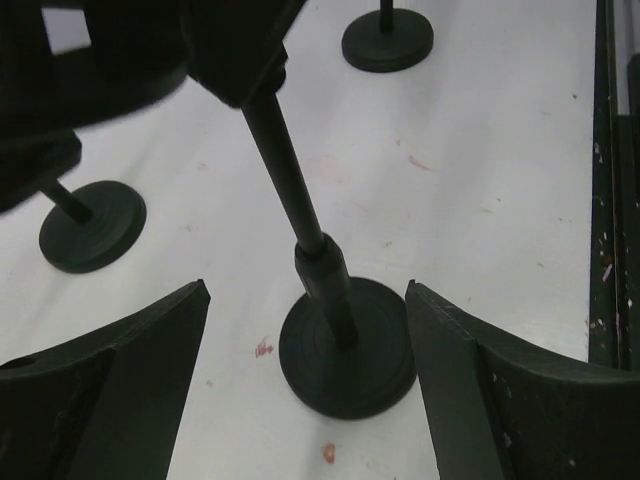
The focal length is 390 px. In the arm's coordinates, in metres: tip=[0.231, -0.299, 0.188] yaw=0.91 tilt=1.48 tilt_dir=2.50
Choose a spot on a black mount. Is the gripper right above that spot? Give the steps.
Black mount: at (345, 345)
Where the gripper would land: (351, 395)
Error right in the image ~ -0.002 m
Error up in the image ~ 0.034 m
Image right, in the arm's axes = (cos(yaw), sin(yaw)) = (cos(0.91), sin(0.91)) = (0.614, 0.790)
Image up, in the arm's axes = (-sin(yaw), cos(yaw)) = (-0.790, 0.614)
Move = error right * image right + error up * image up = -0.002 * (0.614, 0.790) + 0.034 * (-0.790, 0.614) = (-0.028, 0.019) m
Target = tip + move = (0.231, -0.299) + (-0.028, 0.019) = (0.203, -0.280) m
Distance to move = sqrt((-0.028)**2 + 0.019**2) = 0.034 m
Lined up (within 0.02 m)? 0.034 >= 0.02, so no
